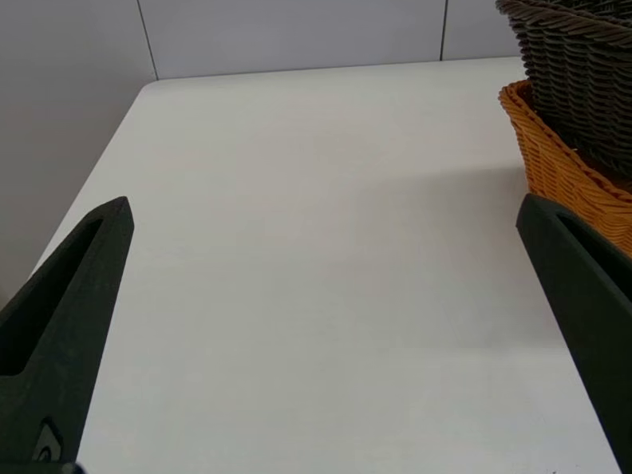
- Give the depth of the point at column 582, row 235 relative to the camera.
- 4.2 in
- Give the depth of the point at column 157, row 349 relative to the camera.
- 14.0 in
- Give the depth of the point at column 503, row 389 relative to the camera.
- 12.7 in
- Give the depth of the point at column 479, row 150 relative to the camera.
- 20.8 in
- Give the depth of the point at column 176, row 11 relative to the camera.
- 25.2 in
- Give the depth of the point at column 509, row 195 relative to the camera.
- 18.6 in
